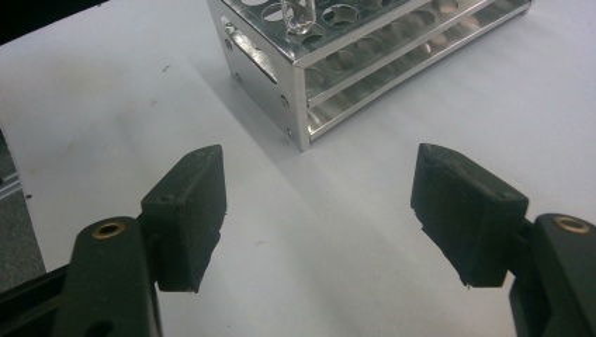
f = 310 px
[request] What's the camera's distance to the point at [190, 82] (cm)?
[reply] 25.1 centimetres
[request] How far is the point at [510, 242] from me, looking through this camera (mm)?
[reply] 73 millimetres
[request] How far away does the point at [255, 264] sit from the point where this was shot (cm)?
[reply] 16.6 centimetres
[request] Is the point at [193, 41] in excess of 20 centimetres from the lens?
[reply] Yes
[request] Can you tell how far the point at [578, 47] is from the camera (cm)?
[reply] 23.8 centimetres
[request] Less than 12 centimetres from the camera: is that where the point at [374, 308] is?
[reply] No
